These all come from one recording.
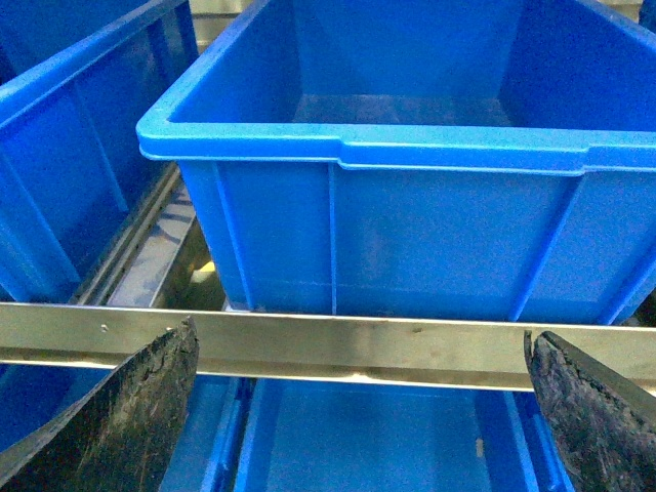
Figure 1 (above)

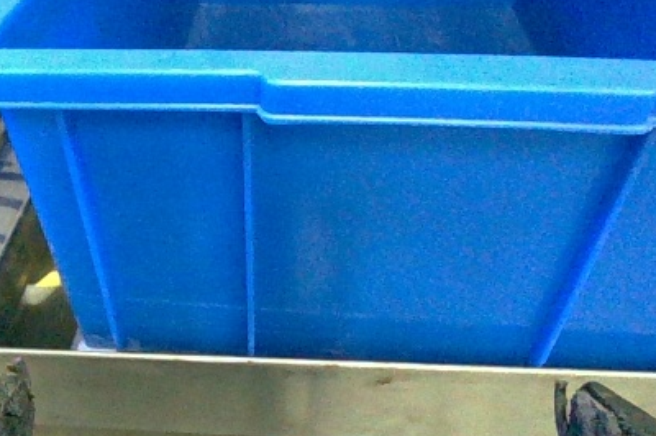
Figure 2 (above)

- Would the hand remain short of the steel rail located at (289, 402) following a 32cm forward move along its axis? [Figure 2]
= no
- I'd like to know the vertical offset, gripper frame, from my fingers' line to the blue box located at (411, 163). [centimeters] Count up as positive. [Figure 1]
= 0.5
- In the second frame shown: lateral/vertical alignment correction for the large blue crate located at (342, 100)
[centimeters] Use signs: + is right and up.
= [2.3, 0.9]
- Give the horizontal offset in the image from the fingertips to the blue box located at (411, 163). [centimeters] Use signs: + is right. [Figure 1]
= 3.3
